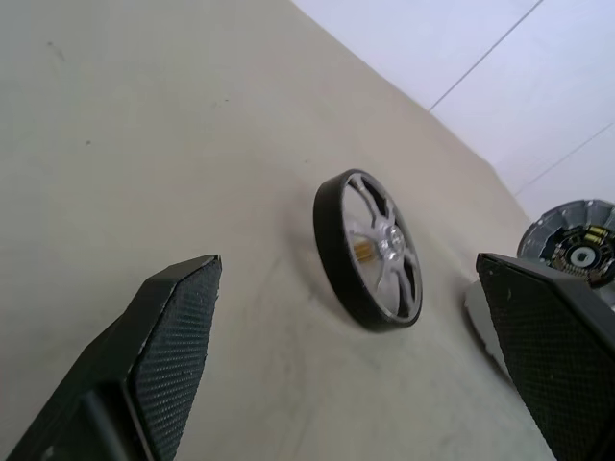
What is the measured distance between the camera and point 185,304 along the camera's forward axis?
0.077m

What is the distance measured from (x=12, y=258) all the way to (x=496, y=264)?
0.123 m

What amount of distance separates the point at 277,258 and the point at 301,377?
5.4cm

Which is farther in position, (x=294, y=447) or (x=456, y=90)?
(x=456, y=90)

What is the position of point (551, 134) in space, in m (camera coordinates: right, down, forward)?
(0.497, -0.203, 0.769)

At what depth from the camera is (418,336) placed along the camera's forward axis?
21.6 centimetres

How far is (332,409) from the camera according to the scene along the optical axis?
13.9cm

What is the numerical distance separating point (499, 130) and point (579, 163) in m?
0.214

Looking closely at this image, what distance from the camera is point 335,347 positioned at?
162 mm

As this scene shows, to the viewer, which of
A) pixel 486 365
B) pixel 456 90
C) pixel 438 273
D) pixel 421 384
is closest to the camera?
pixel 421 384

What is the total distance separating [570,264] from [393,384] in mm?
196

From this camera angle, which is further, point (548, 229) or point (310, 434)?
point (548, 229)

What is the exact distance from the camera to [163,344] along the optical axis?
0.216 ft

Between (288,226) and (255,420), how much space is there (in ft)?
0.328

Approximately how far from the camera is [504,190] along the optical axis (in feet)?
2.644

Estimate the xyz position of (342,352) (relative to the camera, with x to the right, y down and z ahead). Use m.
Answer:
(0.014, 0.052, 0.162)

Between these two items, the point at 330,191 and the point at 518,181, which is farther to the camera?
the point at 518,181

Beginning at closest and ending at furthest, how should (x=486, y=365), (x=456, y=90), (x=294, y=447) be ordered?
(x=294, y=447) < (x=486, y=365) < (x=456, y=90)

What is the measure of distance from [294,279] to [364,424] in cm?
6.5

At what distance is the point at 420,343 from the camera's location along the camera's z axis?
0.213 m

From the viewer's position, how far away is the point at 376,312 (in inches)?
6.35

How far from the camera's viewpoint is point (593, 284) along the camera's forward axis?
28.0 centimetres

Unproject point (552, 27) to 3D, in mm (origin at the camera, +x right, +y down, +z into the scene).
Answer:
(405, -346, 624)
